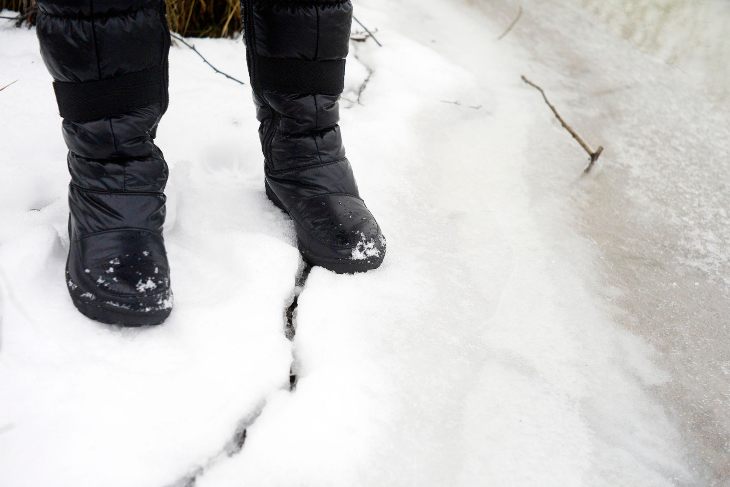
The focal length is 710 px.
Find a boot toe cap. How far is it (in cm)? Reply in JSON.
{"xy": [121, 276], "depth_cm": 71.9}
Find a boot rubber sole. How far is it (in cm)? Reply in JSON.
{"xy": [115, 312], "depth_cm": 70.8}
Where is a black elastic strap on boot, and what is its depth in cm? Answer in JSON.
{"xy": [110, 95], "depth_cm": 71.8}
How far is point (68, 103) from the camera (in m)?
0.715
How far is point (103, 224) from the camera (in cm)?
74.7
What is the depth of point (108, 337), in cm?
70.5
